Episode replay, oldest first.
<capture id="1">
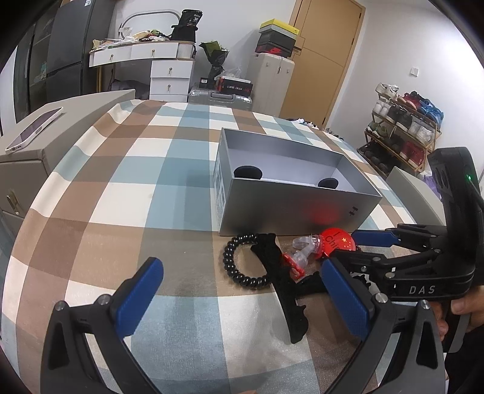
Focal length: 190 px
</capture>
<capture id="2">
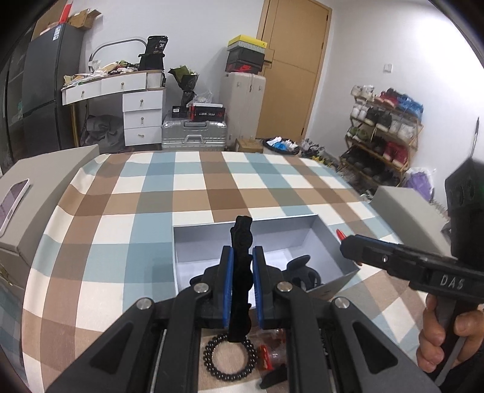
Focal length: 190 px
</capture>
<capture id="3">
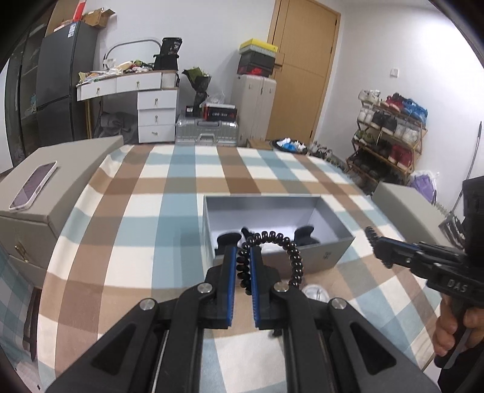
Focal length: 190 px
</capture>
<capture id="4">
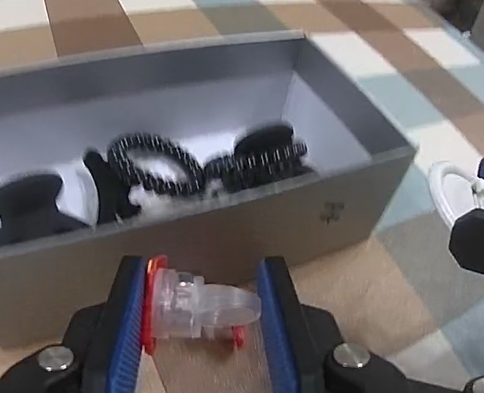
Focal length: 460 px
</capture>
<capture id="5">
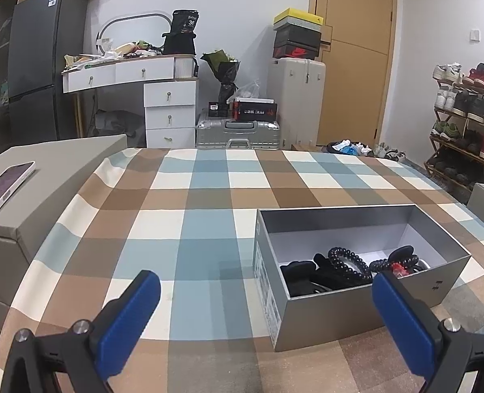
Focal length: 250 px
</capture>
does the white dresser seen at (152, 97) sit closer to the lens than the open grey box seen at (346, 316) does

Nope

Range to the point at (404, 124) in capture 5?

188.9 centimeters or so.

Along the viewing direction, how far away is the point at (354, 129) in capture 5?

215.3 centimeters, roughly.

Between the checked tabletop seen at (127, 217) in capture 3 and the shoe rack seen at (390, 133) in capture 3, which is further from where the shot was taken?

My answer is the shoe rack.

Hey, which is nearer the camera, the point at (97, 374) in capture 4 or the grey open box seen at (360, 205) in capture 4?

the point at (97, 374) in capture 4

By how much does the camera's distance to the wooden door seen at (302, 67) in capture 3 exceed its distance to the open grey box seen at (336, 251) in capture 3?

The gap is 145.7 centimeters.

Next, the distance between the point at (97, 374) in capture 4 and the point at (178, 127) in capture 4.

roughly 19.0 centimeters

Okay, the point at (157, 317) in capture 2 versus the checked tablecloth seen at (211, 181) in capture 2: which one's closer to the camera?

The point at (157, 317) in capture 2, I think.

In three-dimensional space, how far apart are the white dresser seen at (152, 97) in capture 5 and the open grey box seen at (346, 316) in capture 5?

Somewhere around 159.8 centimeters.

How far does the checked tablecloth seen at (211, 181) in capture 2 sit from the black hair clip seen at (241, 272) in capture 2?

It comes to 29.5 centimeters.

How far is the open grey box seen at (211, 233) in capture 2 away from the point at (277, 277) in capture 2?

The distance is about 12.1 centimeters.

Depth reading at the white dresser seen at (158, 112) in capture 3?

I'd say 129.1 centimeters.

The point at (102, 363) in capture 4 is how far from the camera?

That's 7.5 centimeters.

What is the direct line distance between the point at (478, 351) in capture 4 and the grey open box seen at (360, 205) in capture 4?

I'd say 9.9 centimeters.

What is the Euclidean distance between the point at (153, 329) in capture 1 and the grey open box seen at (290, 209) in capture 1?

My estimate is 14.5 centimeters.

